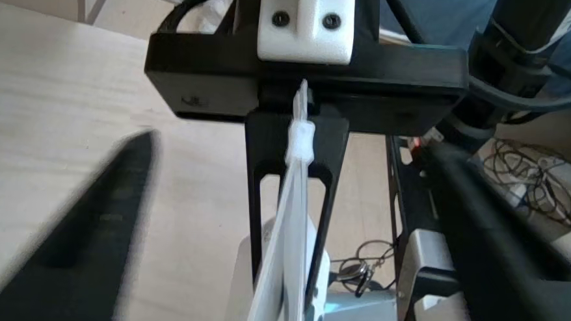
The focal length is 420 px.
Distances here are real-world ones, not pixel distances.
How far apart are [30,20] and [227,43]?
287 mm

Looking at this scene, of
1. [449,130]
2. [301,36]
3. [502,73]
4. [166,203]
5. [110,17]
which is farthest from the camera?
[110,17]

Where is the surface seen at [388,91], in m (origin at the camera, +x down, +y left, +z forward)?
(-0.019, -0.029, 0.122)

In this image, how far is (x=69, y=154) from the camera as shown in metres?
0.27

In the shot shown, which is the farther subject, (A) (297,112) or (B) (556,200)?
(B) (556,200)

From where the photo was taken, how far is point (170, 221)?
27.4cm

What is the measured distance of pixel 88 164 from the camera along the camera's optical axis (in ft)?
0.90

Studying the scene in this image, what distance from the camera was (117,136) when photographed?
295 mm

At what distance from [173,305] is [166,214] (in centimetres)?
6.1

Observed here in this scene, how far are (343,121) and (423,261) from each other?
0.43 m

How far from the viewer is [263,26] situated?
0.384ft

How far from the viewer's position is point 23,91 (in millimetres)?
287

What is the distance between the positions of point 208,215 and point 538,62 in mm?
392

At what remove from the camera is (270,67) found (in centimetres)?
12.0

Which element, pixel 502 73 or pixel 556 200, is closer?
pixel 502 73

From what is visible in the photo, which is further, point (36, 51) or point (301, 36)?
point (36, 51)

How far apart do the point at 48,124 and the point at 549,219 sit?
1720 mm

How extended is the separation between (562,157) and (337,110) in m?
2.02

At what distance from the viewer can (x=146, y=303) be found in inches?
9.24

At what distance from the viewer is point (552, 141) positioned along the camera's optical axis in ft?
5.78

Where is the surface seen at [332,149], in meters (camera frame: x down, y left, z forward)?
(-0.003, -0.014, 0.130)

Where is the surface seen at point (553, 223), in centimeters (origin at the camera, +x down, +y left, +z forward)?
(22.6, -95.5, 157.3)

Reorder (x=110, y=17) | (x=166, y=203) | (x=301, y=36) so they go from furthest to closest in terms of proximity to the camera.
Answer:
(x=110, y=17)
(x=166, y=203)
(x=301, y=36)
